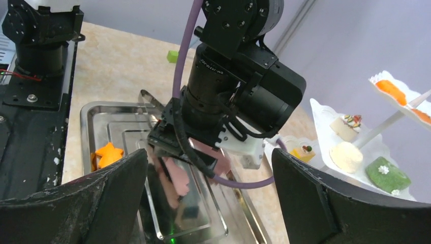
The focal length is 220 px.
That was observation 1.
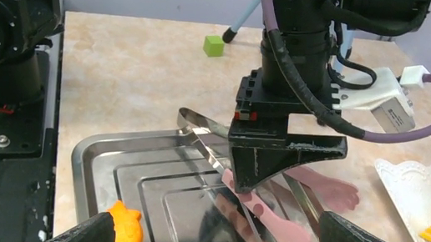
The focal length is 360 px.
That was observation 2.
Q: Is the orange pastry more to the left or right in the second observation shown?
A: Left
